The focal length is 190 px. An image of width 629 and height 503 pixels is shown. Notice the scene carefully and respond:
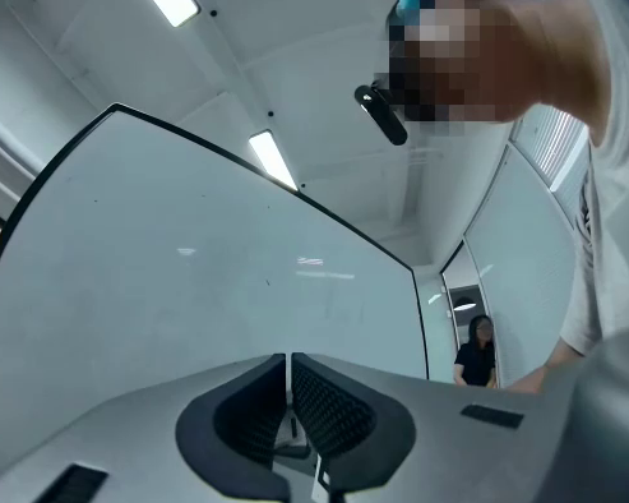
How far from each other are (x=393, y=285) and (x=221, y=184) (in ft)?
2.125

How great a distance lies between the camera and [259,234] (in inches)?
14.06

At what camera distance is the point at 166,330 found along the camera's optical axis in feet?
0.617

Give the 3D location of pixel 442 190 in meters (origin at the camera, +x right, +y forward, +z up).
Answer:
(1.523, 2.093, 0.726)

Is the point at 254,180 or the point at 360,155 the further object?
the point at 360,155

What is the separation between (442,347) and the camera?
2.153 m

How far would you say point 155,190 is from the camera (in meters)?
0.242

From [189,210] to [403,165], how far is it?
262.0 centimetres

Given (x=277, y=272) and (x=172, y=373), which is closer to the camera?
(x=172, y=373)

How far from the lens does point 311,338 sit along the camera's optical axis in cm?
34.2

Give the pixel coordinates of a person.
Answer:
(477, 354)

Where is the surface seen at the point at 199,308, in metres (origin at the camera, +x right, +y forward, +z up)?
(-0.157, 0.229, -0.078)

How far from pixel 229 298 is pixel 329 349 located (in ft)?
0.742

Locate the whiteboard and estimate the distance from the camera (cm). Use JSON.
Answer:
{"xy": [161, 282], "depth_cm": 20.6}

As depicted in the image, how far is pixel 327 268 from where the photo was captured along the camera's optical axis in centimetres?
45.8

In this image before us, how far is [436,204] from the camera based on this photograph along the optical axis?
2.302 meters

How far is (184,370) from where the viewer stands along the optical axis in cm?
18.2

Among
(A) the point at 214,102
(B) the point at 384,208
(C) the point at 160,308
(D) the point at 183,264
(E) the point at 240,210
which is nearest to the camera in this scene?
(C) the point at 160,308

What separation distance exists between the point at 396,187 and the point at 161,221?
9.340 feet
